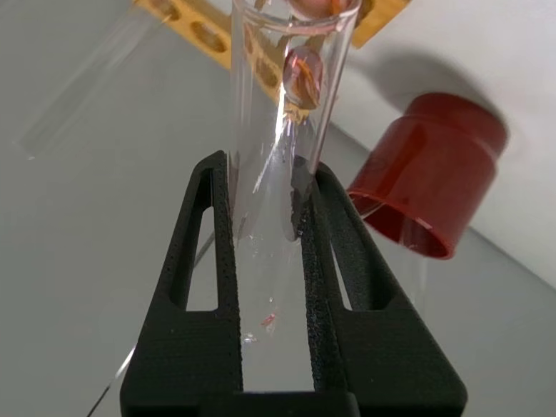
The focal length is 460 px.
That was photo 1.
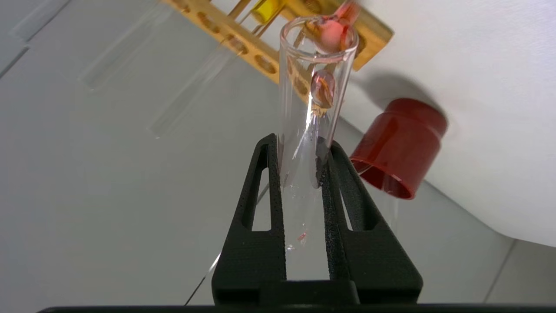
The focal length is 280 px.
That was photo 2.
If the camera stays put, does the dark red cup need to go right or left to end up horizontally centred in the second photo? left
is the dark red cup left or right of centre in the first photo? right
